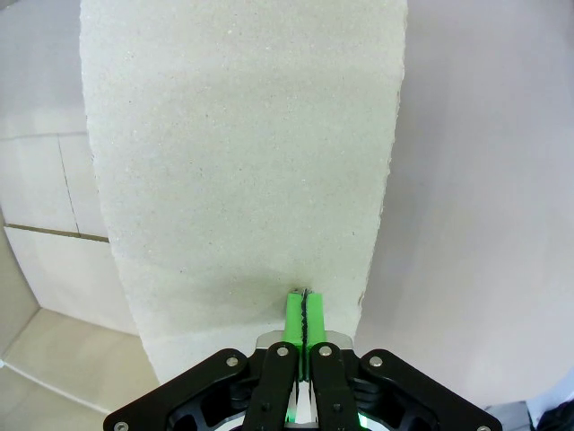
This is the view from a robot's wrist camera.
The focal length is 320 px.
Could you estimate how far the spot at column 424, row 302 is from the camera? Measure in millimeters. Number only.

249

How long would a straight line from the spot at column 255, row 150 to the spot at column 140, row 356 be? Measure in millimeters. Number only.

283

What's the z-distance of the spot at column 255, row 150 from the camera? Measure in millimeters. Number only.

102

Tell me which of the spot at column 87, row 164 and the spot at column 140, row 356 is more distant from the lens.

spot at column 140, row 356

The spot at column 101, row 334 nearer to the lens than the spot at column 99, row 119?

No

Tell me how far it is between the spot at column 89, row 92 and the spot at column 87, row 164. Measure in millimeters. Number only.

159

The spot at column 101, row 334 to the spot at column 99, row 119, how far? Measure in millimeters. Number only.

299

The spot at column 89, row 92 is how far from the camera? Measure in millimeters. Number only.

89

